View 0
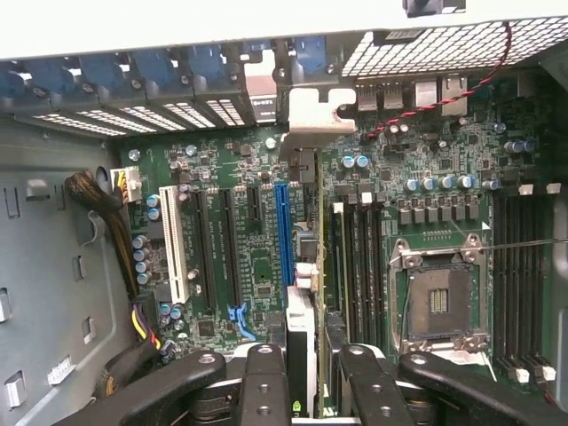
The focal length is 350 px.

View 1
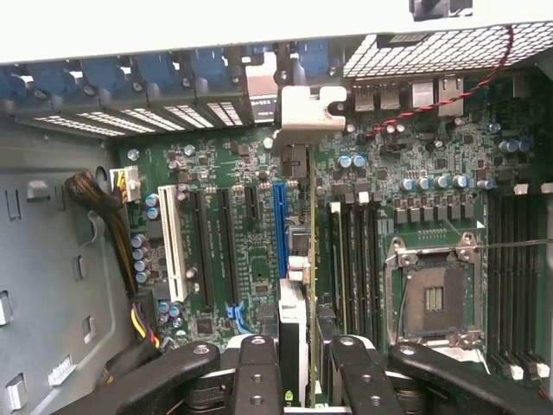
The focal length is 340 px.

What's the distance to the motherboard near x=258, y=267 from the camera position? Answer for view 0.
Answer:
26.6 cm.
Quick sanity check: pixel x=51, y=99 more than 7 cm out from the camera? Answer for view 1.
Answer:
Yep.
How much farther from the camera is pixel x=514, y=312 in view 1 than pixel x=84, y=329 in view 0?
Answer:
6.0 cm.
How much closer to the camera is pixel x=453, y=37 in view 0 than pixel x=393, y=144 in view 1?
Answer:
8.0 cm.
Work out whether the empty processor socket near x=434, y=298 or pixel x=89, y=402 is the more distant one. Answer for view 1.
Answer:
The empty processor socket near x=434, y=298.
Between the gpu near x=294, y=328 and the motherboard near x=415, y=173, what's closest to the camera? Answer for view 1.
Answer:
The gpu.
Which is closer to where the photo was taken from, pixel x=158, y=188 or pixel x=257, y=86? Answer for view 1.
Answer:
Pixel x=257, y=86.
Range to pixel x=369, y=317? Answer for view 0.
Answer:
26.8 cm.
